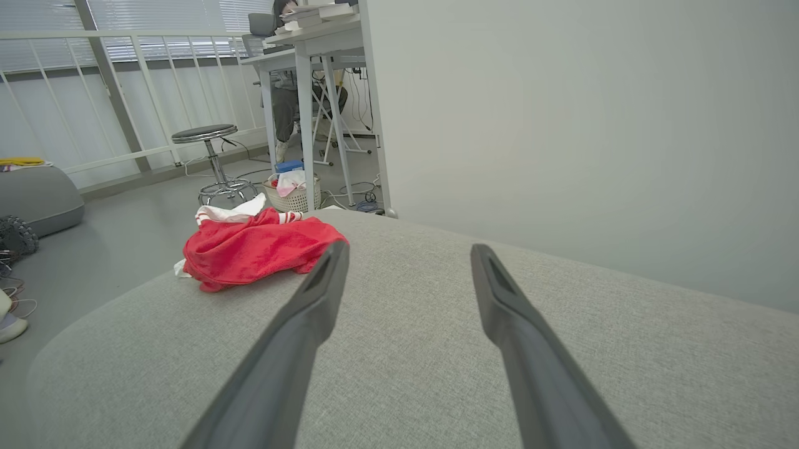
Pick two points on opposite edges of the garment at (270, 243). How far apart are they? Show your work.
Actual size: about 19.0 cm
Edge pixels: (186, 261), (336, 230)
Size in the image = sqrt((336 - 186)^2 + (261 - 230)^2) = 153 px
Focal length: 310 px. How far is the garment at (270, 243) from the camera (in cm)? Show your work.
Distance from the camera = focal length * actual size / size in the image = 310 * 19.0 / 153 = 38.5 cm
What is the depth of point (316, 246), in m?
0.402
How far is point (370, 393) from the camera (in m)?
0.241
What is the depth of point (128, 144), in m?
2.368
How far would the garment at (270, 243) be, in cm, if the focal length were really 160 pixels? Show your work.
Distance from the camera = focal length * actual size / size in the image = 160 * 19.0 / 153 = 19.9 cm
